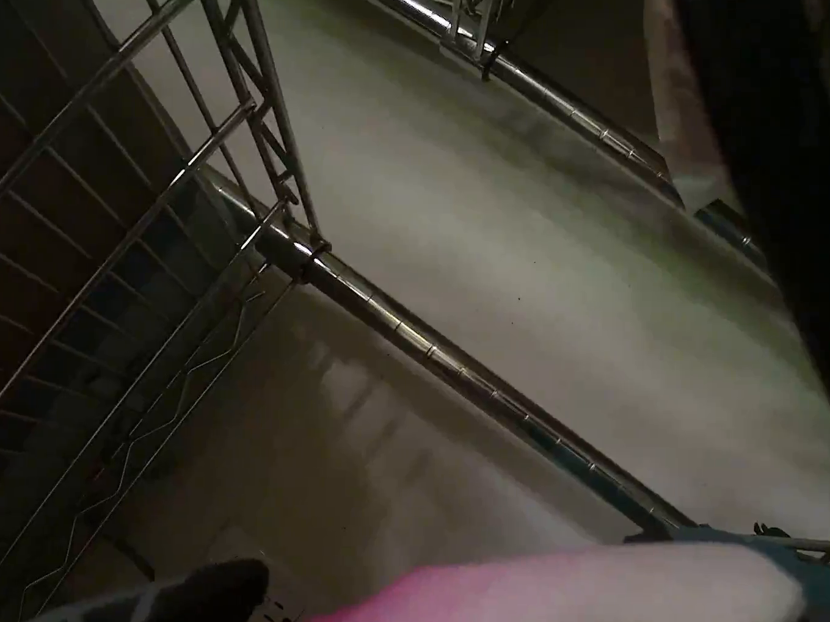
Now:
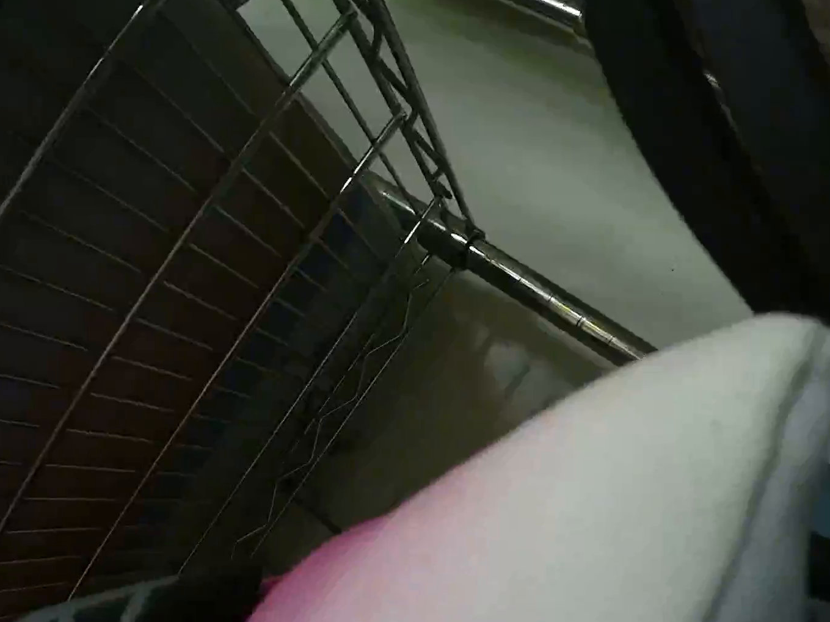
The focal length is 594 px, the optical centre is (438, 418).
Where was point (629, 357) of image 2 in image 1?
[479, 390]
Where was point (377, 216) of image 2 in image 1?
[212, 217]
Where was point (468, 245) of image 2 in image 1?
[313, 256]
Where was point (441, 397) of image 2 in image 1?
[274, 419]
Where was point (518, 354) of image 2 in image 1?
[359, 376]
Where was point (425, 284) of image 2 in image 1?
[262, 296]
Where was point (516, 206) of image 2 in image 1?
[365, 218]
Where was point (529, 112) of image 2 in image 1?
[384, 120]
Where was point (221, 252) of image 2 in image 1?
[14, 247]
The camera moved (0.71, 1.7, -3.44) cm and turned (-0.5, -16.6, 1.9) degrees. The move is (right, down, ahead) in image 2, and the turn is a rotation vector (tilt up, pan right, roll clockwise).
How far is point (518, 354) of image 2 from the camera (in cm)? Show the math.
Same point in image 1: (359, 376)
Lens distortion: small
Corrected for the turn = (359, 376) rotated by (0.5, 16.6, -1.9) degrees = (531, 370)
Disparity in y = 370 − 354 = 16 px
Pixels from centre = 370 − 418 = -48 px
Depth = (focal length × move down − pixels from centre × move ahead) / disparity = (594 × 1.7 − (-48) × (-3.44)) / 16 = (1009.8 − 165.12) / 16 = 844.68 / 16 = 52.8 cm
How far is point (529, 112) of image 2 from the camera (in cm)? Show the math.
Same point in image 1: (384, 120)
Lens distortion: too large to triangulate
Depth ≈ 56.3 cm
